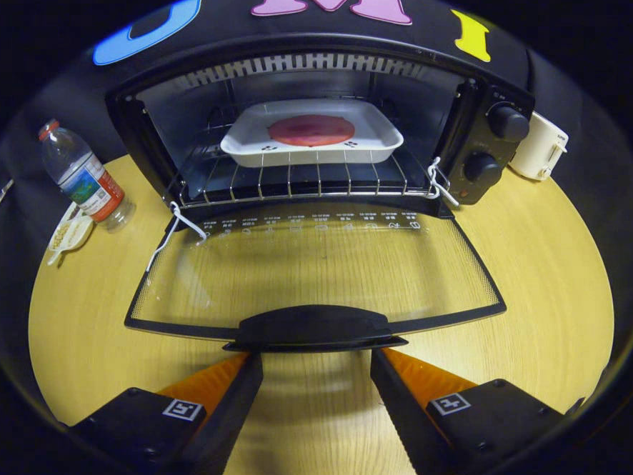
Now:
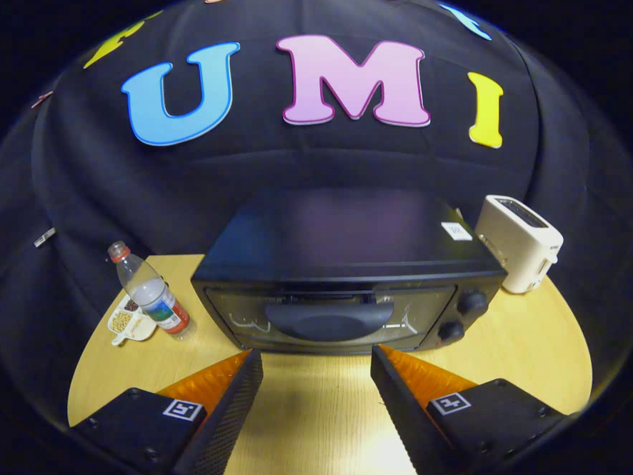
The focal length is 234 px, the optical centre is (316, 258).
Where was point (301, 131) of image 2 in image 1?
[271, 22]
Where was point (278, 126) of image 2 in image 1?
[246, 19]
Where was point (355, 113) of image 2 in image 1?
[330, 7]
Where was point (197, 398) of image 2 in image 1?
on the gripper
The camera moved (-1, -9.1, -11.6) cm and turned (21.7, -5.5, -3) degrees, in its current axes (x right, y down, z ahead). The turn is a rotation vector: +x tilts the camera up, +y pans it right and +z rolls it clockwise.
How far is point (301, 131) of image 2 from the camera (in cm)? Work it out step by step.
Match in image 1: (271, 22)
Lens distortion: too large to triangulate
Depth ≈ 49.3 cm
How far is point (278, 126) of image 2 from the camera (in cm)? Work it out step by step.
Match in image 1: (246, 19)
Lens distortion: too large to triangulate
Depth ≈ 47.7 cm
